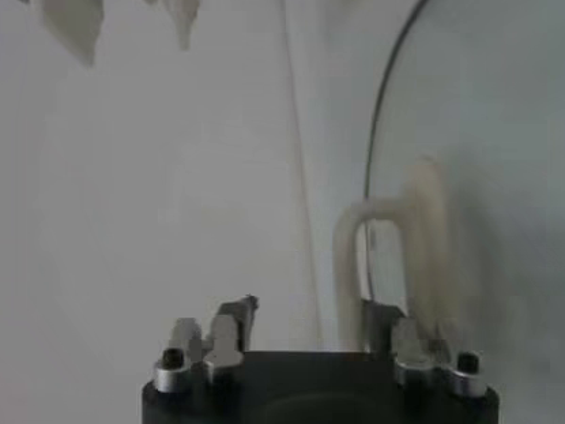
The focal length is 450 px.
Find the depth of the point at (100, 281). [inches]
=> I'd say 21.0 in.
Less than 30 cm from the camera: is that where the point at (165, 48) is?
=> nope
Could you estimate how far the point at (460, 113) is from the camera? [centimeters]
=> It's about 21.4 cm away.
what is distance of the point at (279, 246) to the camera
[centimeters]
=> Depth: 56.1 cm.
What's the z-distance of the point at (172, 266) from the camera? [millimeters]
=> It's roughly 544 mm from the lens.
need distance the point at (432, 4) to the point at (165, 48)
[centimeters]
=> Straight line: 42.3 cm.
